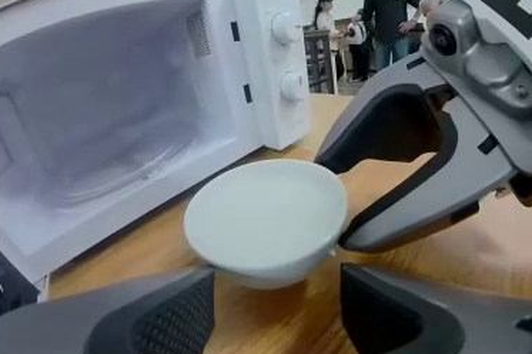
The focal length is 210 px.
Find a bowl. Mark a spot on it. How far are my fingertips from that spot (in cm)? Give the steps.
Where the fingertips would meet: pixel (295, 264), depth ≈ 11.0 cm
Bowl: pixel (264, 220), depth ≈ 10.5 cm
Ahead = object depth − fingertip depth = 10.5 − 11.0 = -0.5 cm
Right of the fingertips ≈ -1.6 cm
Down from the fingertips ≈ -2.6 cm
Distance = √(ahead² + right² + down²) = √((-0.5)² + (-1.6)² + (-2.6)²) = 3.1 cm
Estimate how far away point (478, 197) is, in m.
0.07
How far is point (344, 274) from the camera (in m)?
0.07
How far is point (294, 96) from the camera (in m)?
0.28
